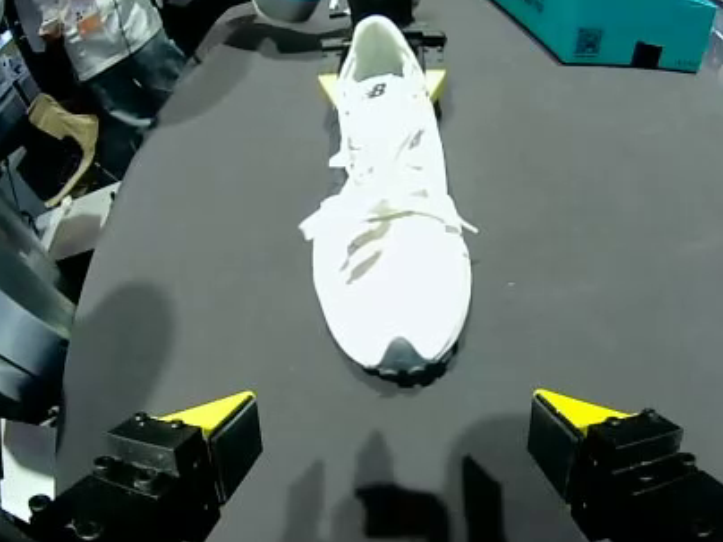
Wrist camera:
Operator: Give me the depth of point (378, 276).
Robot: About 19.9cm.
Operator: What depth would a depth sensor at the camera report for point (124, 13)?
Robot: About 90.2cm.
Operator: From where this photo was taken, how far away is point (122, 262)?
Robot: About 34.5cm.
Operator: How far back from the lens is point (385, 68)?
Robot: About 29.1cm.
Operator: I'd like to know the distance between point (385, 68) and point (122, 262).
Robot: About 32.2cm.
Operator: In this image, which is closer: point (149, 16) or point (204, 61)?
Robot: Point (204, 61).
